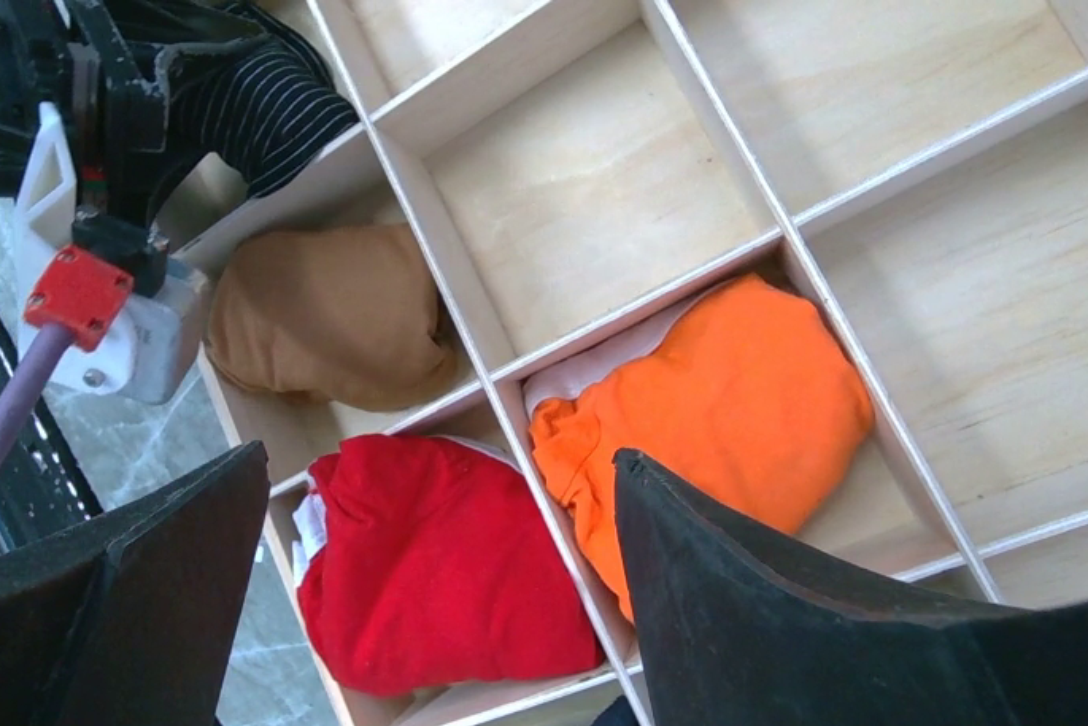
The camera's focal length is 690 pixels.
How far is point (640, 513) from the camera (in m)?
0.124
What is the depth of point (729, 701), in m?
0.083
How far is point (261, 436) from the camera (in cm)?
29.7
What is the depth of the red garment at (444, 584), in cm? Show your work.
Real size ≈ 9.0 cm
Opposite edges: (428, 438), (456, 683)
Apparent size = √((456 - 428)² + (683 - 438)²) = 247 px
Distance = focal length · real size / apparent size = 690 · 9.0 / 247 = 25.1 cm
